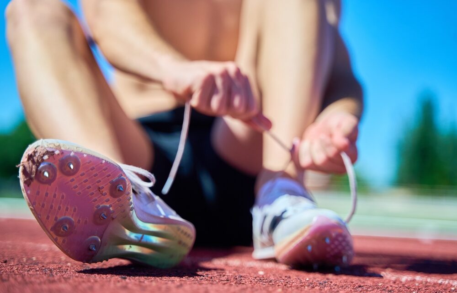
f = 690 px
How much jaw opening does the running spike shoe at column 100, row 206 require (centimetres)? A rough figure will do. The estimated width of the running spike shoe at column 100, row 206 is 10 centimetres.
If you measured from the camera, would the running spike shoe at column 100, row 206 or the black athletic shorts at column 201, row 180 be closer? Depth-wise, of the running spike shoe at column 100, row 206 and the black athletic shorts at column 201, row 180, the nearer is the running spike shoe.
